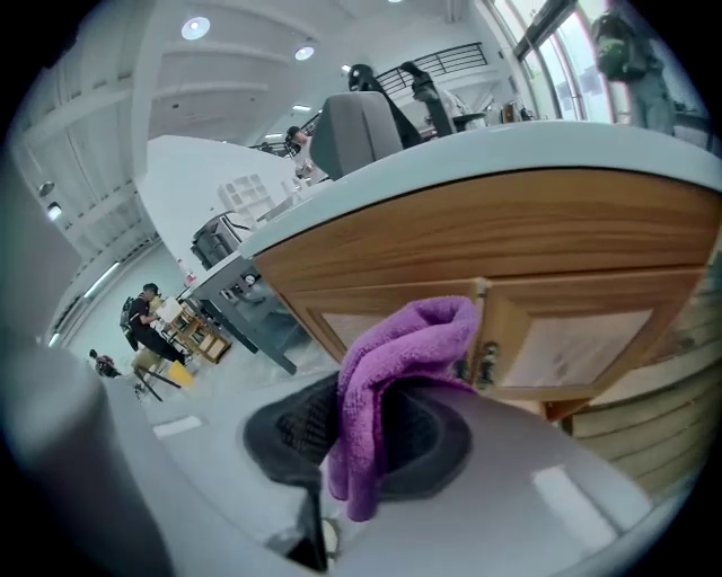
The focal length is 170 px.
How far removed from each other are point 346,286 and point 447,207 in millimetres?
132

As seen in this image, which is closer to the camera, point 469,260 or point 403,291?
point 469,260

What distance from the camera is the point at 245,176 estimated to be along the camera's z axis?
10.439 ft

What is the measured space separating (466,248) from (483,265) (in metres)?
0.02

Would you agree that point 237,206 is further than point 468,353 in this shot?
Yes

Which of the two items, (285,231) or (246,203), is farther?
(246,203)

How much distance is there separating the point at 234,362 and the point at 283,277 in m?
1.82

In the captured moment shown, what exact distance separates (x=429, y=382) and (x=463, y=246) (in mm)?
95

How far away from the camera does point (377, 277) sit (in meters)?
0.17

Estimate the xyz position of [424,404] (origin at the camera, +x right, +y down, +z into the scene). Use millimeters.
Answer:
(26, 49, 61)

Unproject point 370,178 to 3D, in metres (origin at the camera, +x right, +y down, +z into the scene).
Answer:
(0.006, -0.077, 0.109)

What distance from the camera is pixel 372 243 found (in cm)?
14.4

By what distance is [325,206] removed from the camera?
138 millimetres

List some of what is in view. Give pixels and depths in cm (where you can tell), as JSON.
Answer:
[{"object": "sink cabinet", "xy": [587, 343]}, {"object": "white countertop", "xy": [451, 170], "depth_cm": 8.4}, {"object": "cloth", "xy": [397, 366], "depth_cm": 7.3}, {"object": "small metal fitting", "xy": [487, 363], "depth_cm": 18.0}]

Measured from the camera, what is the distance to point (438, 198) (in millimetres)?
100

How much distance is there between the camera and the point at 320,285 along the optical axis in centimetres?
21.5

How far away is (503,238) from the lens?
0.10 m

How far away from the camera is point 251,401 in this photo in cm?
91.9
